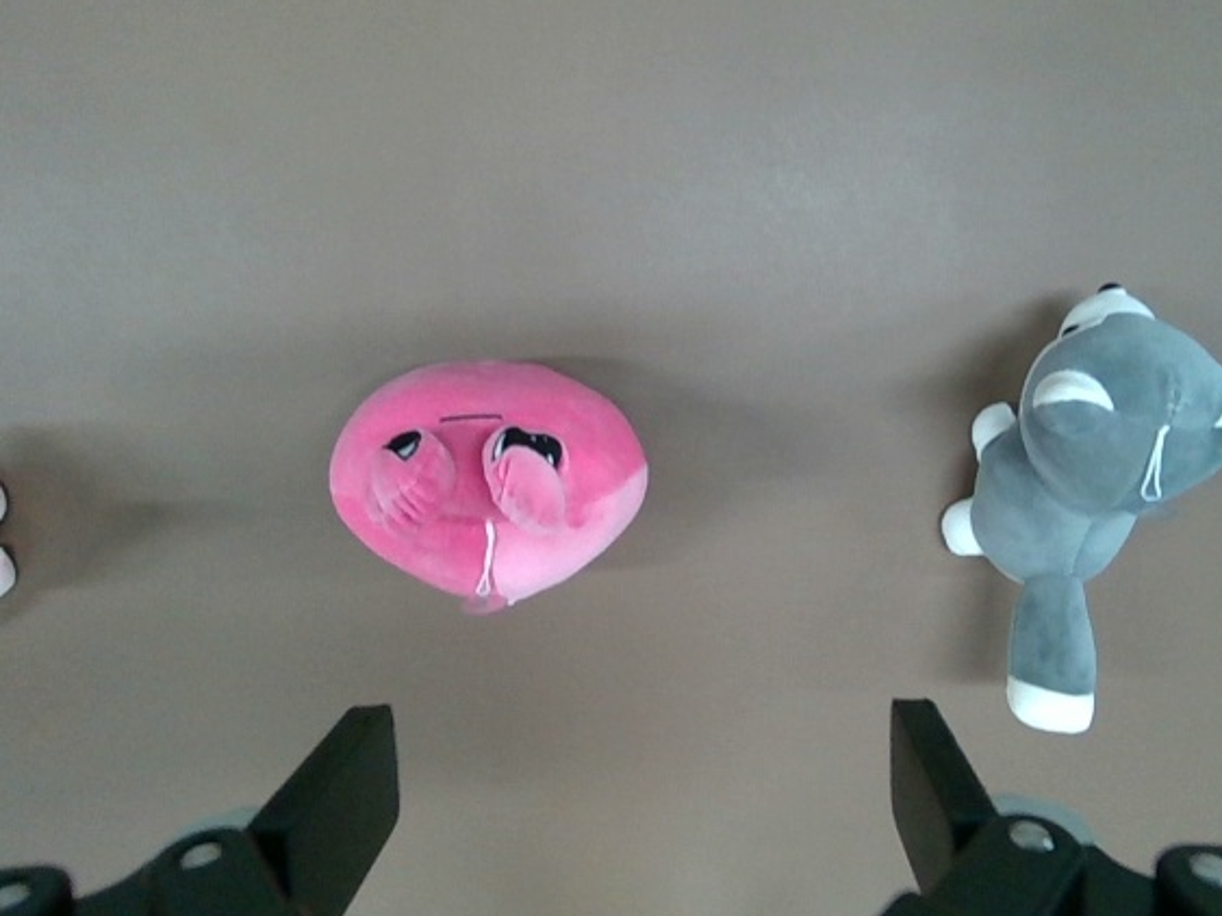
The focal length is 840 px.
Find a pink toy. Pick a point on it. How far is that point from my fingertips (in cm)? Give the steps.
Where the fingertips would meet: at (644, 717), depth ≈ 16.4 cm
Pink toy: at (485, 474), depth ≈ 44.9 cm
Ahead = object depth − fingertip depth = 44.9 − 16.4 = 28.5 cm
Right of the fingertips ≈ -10.4 cm
Down from the fingertips ≈ -2.6 cm
Straight-line distance = √(ahead² + right² + down²) = √(28.5² + (-10.4)² + (-2.6)²) = 30.4 cm
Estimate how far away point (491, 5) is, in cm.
54.9
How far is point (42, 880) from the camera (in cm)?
10.9
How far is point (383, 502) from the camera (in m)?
0.401
